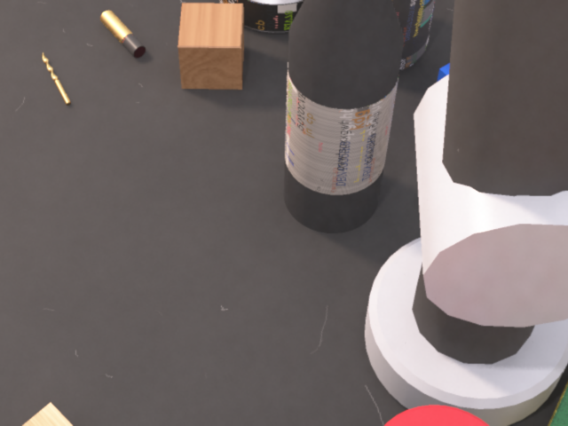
Prompt: What's the z-distance of the block at [211, 45] from the camera?
A. 120 centimetres B. 67 centimetres
Response: B

Prompt: Distance from camera to the battery at [122, 34]: does it exceed 50 centimetres?
A. No B. Yes
Response: B

Prompt: How much farther from the camera is the surface at [241, 145] than the surface at [474, 349]?
A. 7 centimetres B. 14 centimetres C. 29 centimetres D. 3 centimetres
Response: B

Prompt: Would you say the surface at [464, 272] sits under 70 centimetres away from the camera?
A. Yes B. No
Response: A

Prompt: distance camera the surface at [351, 367]
A. 58 centimetres B. 27 centimetres
Response: A

